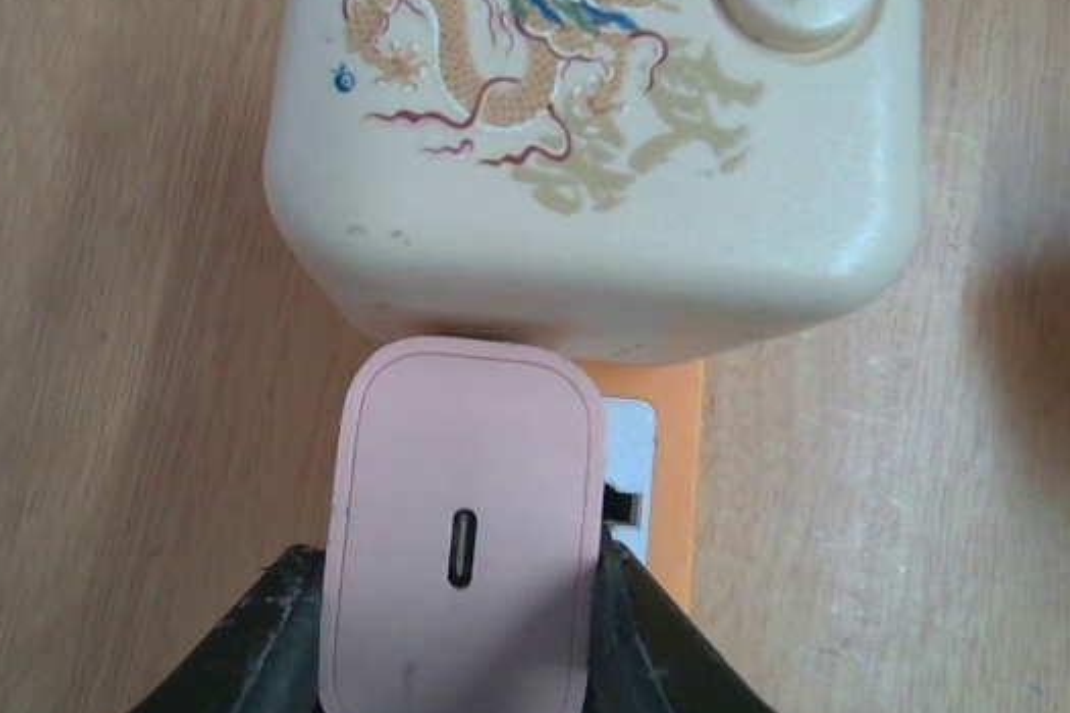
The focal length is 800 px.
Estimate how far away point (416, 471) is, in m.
0.079
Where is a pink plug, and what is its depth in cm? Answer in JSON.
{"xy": [461, 516], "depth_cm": 7.9}
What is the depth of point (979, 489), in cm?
15.1
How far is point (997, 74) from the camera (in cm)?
16.1
